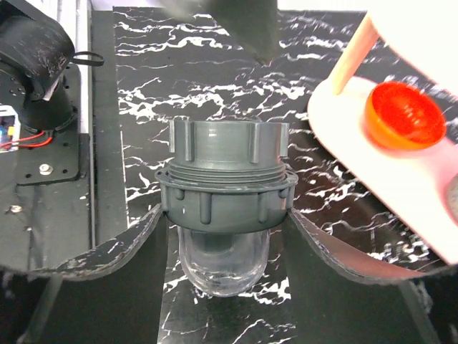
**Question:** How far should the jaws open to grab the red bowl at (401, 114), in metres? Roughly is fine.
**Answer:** Probably around 0.11 metres.

